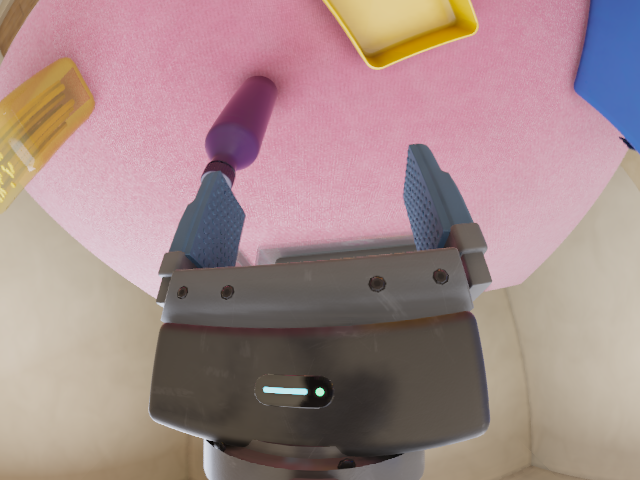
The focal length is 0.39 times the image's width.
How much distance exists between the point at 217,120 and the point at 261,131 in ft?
0.181

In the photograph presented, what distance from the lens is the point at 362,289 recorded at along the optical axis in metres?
0.063

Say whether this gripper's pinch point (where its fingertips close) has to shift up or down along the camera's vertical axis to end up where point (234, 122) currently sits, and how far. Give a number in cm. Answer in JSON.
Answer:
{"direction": "up", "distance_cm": 9.7}

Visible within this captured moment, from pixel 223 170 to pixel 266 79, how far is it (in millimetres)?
222

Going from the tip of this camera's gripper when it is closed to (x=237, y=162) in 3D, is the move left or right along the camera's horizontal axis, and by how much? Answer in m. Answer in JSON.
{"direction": "left", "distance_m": 0.086}

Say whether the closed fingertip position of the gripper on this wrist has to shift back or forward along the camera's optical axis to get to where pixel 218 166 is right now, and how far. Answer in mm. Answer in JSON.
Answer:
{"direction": "forward", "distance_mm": 88}

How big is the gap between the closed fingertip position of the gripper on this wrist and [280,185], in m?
0.439

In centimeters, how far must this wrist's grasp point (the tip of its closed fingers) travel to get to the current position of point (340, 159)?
38.8

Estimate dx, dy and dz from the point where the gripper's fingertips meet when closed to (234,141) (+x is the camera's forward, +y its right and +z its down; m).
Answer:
(0.108, -0.088, -0.073)

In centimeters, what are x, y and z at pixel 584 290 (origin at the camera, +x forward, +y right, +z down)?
(110.7, 209.1, 39.9)

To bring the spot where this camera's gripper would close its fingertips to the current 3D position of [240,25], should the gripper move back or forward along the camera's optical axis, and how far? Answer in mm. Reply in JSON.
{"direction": "forward", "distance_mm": 132}

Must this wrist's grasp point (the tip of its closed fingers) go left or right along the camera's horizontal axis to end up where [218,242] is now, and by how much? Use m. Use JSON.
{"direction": "left", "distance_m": 0.047}

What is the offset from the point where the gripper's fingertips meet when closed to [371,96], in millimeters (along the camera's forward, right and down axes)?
(243, 91, -217)

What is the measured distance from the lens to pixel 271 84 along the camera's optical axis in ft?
1.097

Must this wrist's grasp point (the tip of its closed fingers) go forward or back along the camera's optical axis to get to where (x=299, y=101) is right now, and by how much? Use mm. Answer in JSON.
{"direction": "forward", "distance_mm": 253}

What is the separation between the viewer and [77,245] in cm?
125.2

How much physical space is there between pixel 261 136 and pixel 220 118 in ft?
0.179

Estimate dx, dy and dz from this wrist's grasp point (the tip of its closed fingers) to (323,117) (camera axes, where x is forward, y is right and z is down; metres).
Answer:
(0.281, 0.008, -0.191)

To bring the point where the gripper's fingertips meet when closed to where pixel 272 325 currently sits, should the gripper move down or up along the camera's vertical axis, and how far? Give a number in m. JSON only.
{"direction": "down", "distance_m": 0.053}

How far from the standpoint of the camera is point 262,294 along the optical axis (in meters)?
0.067
